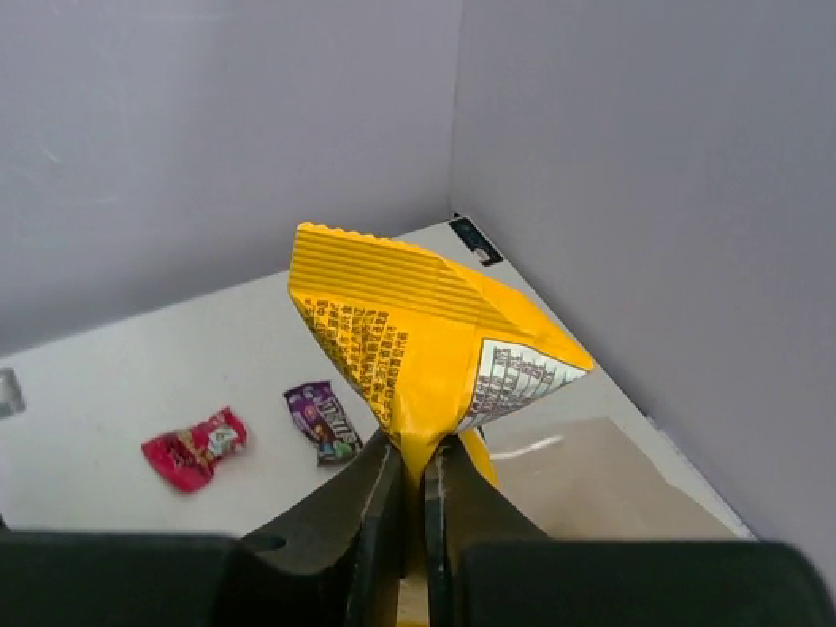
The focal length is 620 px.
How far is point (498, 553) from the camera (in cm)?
3.3
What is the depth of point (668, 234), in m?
0.624
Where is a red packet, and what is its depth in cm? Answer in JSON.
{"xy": [183, 456], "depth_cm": 65.4}
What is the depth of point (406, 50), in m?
0.768
